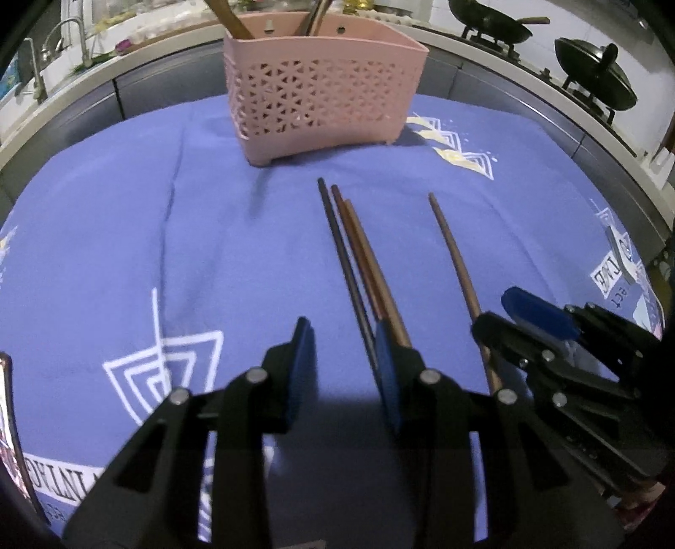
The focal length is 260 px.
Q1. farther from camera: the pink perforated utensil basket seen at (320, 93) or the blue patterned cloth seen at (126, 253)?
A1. the pink perforated utensil basket

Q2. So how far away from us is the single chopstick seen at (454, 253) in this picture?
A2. 16.7 centimeters

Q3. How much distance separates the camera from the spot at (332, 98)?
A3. 16.8 centimeters

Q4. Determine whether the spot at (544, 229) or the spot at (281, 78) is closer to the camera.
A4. the spot at (281, 78)

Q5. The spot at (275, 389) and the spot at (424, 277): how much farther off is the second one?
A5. 8.1 centimeters

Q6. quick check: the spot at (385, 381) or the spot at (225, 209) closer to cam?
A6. the spot at (385, 381)

